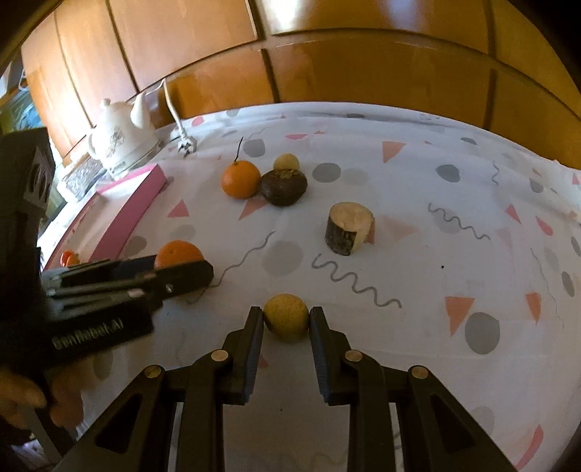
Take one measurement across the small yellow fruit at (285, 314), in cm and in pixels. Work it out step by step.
Physical size: about 2.7 cm
Endpoints: (285, 293), (285, 342)
Size in pixels = 342 - 293 = 49 px
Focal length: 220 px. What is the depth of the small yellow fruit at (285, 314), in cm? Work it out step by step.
Depth = focal length * physical size / size in pixels = 220 * 2.7 / 49 = 12.1 cm
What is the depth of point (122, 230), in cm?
19.9
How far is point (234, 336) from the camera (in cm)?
9.2
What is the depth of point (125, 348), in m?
0.13
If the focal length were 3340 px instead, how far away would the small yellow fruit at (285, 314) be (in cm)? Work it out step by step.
Depth = focal length * physical size / size in pixels = 3340 * 2.7 / 49 = 184.0 cm
